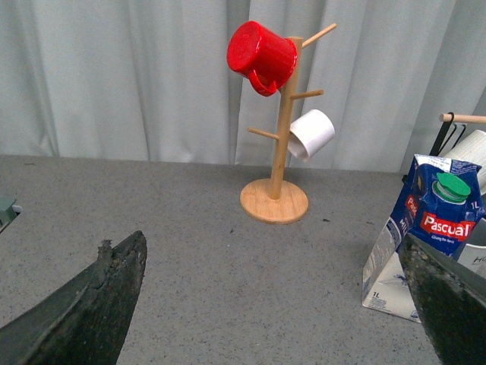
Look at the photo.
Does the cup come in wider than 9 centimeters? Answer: Nope.
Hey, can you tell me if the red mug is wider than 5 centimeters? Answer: Yep.
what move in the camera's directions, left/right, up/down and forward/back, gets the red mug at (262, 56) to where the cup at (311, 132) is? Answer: Right: 9.0 centimeters; down: 7.3 centimeters; forward: 12.4 centimeters.
